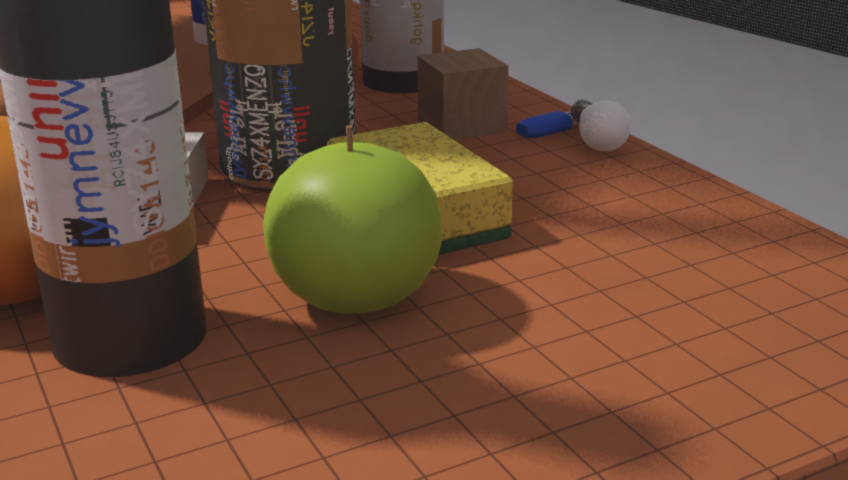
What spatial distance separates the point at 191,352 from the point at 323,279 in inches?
2.34

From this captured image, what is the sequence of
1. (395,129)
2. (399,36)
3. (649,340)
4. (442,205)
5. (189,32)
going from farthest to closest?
1. (189,32)
2. (399,36)
3. (395,129)
4. (442,205)
5. (649,340)

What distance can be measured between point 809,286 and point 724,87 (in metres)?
2.968

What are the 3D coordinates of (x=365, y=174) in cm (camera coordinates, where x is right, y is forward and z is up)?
(-2.2, 40.9, 2.5)

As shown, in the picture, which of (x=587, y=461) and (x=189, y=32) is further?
(x=189, y=32)

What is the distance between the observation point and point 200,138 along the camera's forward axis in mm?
556

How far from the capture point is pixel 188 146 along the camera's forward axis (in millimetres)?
544

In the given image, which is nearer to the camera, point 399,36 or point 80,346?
point 80,346

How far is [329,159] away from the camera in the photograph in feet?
1.368

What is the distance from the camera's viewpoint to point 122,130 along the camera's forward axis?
362 millimetres

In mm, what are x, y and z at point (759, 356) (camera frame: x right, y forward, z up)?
(128, 408, -44)

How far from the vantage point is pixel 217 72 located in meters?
0.539

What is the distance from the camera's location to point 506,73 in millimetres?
619

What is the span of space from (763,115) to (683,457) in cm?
286.9

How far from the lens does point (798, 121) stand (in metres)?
2.999

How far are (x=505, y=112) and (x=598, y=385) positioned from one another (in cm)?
27.1

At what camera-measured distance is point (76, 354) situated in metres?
0.398
